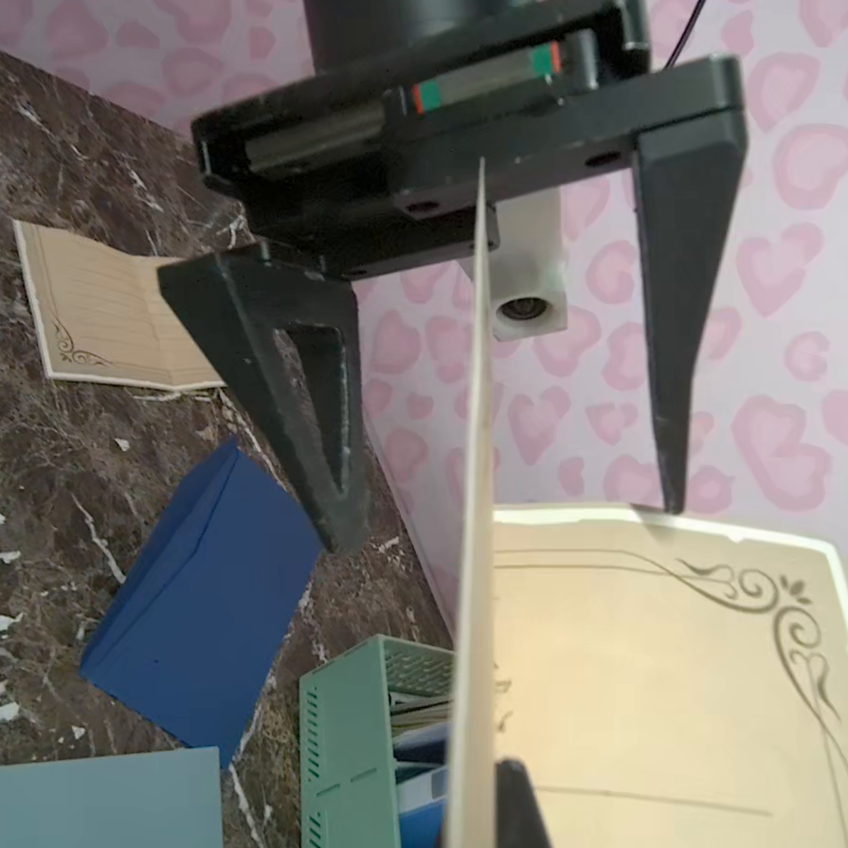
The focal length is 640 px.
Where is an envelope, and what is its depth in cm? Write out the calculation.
Location: (180, 653)
Opposite edges: (140, 553), (284, 635)
Size in the image = sqrt((284 - 140)^2 + (635 - 553)^2) = 166 px
True size: about 12.3 cm
Distance from the camera = focal length * true size / size in the image = 640 * 12.3 / 166 = 47.4 cm
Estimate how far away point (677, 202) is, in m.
0.13
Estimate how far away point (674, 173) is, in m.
0.13
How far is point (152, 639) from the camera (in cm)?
42.1
